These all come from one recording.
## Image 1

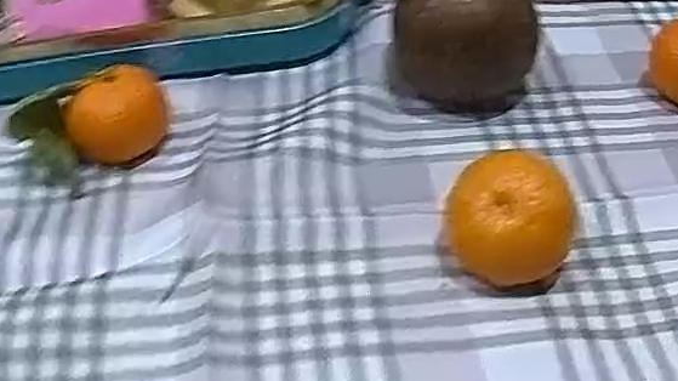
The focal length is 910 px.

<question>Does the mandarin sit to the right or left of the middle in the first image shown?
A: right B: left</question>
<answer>A</answer>
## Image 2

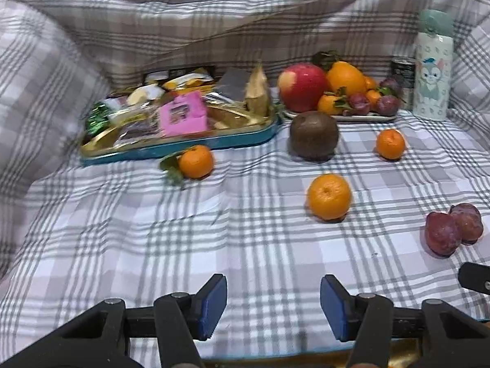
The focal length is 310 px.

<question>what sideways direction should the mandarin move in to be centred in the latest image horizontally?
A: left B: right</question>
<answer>A</answer>
